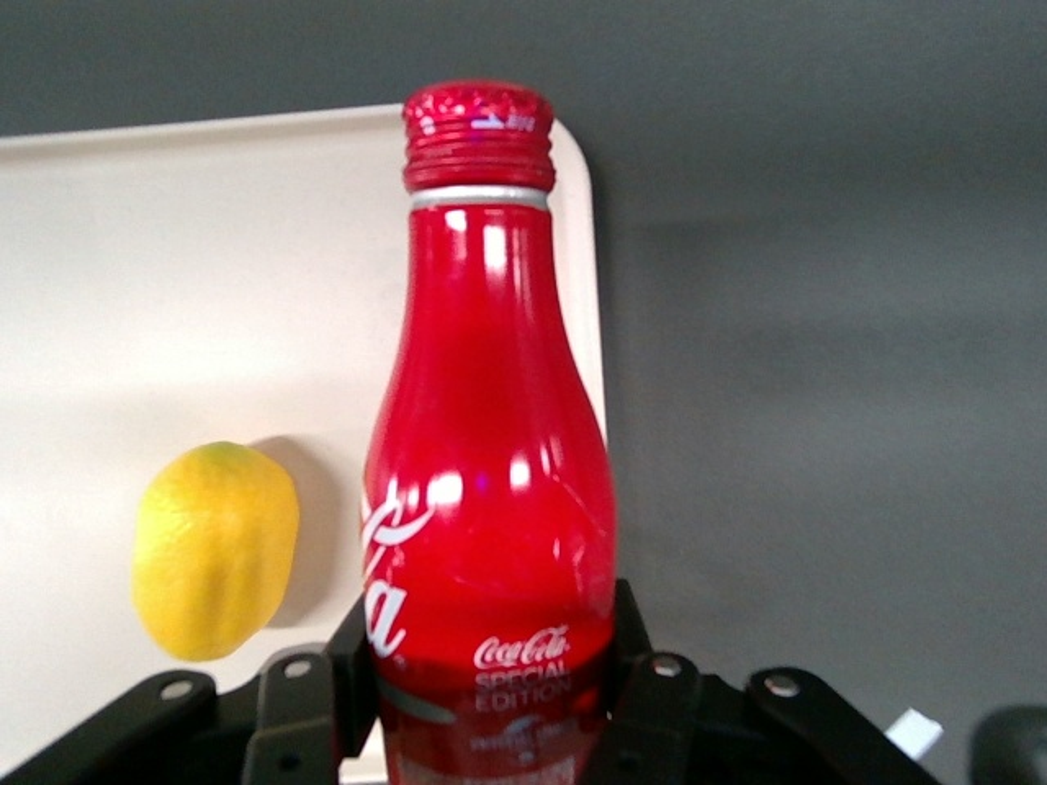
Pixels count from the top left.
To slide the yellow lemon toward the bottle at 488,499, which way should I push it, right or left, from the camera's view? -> right
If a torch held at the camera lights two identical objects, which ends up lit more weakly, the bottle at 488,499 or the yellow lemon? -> the yellow lemon
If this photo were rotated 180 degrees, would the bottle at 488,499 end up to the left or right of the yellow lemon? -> left
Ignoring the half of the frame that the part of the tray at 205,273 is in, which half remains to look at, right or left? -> right
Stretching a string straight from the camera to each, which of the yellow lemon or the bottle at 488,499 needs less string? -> the bottle
